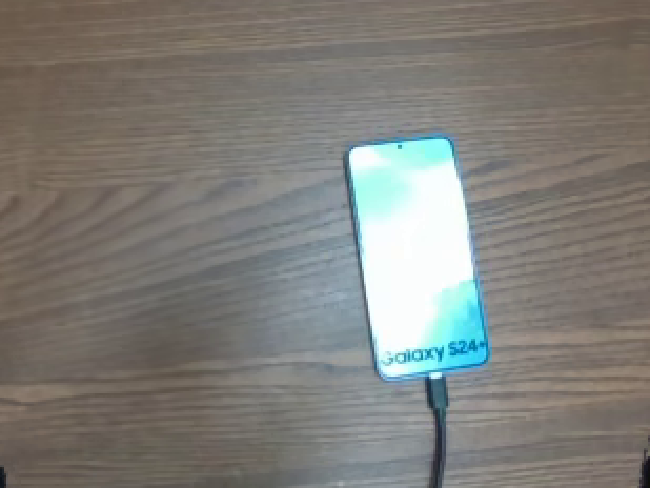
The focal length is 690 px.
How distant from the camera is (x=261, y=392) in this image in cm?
44.4

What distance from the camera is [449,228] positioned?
18.16 inches

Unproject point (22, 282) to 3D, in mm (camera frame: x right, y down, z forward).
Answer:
(-196, 25, 442)

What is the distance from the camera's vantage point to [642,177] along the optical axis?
48.7 centimetres

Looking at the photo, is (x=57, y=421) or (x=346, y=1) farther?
(x=346, y=1)

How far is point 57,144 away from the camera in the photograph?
0.46m

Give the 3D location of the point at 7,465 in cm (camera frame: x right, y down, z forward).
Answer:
(-19.8, 13.8, 42.4)

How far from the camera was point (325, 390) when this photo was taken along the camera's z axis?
0.45 metres

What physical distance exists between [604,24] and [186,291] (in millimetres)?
360

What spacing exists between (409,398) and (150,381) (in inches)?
6.61

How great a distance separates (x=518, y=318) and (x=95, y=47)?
344 millimetres

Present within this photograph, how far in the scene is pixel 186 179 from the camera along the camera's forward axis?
460 mm

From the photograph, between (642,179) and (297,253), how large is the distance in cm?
25.3

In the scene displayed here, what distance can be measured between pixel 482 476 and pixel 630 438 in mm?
105

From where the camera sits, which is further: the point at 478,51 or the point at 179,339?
the point at 478,51

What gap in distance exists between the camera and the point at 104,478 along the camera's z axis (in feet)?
1.41

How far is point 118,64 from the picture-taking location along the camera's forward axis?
469mm

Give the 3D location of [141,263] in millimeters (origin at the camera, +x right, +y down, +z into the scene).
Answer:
(-120, 13, 449)

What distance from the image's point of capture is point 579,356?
46.4 cm

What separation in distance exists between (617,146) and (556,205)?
0.07 meters

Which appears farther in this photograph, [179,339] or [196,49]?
[196,49]
